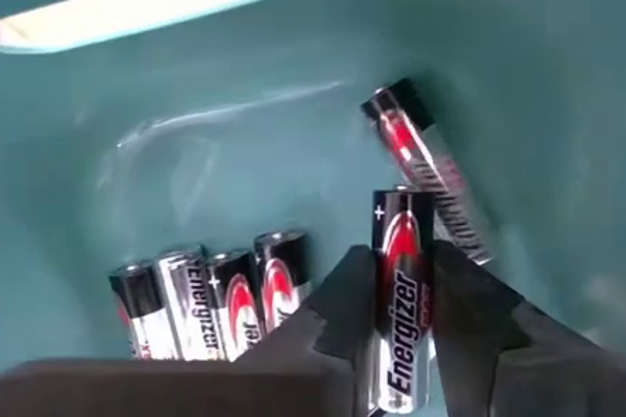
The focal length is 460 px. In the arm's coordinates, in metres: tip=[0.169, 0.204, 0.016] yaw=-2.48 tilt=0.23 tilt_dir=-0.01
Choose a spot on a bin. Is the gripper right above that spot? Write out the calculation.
Bin: pixel (588, 45)
Going straight down, the gripper lands at: (392, 266)
Gap right in the picture ~ 0.046 m
Gap up in the picture ~ 0.052 m
Picture right, in the arm's axes = (cos(yaw), sin(yaw)) = (cos(-2.48), sin(-2.48)) = (-0.789, -0.614)
Picture up, in the arm's axes = (-sin(yaw), cos(yaw)) = (0.614, -0.789)
Move = gap right * picture right + gap up * picture up = 0.046 * (-0.789, -0.614) + 0.052 * (0.614, -0.789) = (-0.004, -0.069) m
Target = tip + move = (0.169, 0.204) + (-0.004, -0.069) = (0.165, 0.135) m
Distance to move = sqrt((-0.004)**2 + (-0.069)**2) = 0.069 m
Lined up (within 0.02 m)? 0.069 >= 0.02, so no
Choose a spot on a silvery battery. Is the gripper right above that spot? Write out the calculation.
Silvery battery: pixel (188, 292)
Going straight down, the gripper lands at: (392, 266)
Gap right in the picture ~ -0.054 m
Gap up in the picture ~ -0.010 m
Picture right, in the arm's axes = (cos(yaw), sin(yaw)) = (cos(-2.48), sin(-2.48)) = (-0.789, -0.614)
Picture up, in the arm's axes = (-sin(yaw), cos(yaw)) = (0.614, -0.789)
Move = gap right * picture right + gap up * picture up = -0.054 * (-0.789, -0.614) + (-0.010) * (0.614, -0.789) = (0.036, 0.041) m
Target = tip + move = (0.169, 0.204) + (0.036, 0.041) = (0.205, 0.245) m
Distance to move = sqrt(0.036**2 + 0.041**2) = 0.055 m
Lined up (within 0.02 m)? 0.055 >= 0.02, so no
